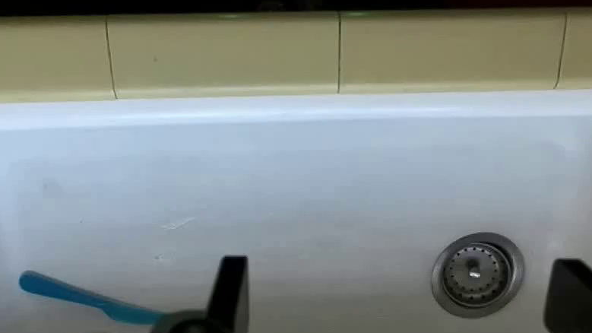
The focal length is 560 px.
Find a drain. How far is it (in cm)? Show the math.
Position in the image: (476, 274)
Endpoints: (432, 275), (522, 275)
Span in pixels = 522 - 432 = 90 px
Physical span ≈ 11.0 cm
Distance = focal length · physical span / span in pixels = 560 · 11.0 / 90 = 68.4 cm
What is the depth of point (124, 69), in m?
0.373
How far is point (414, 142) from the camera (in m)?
0.597
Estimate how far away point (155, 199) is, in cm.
60.2
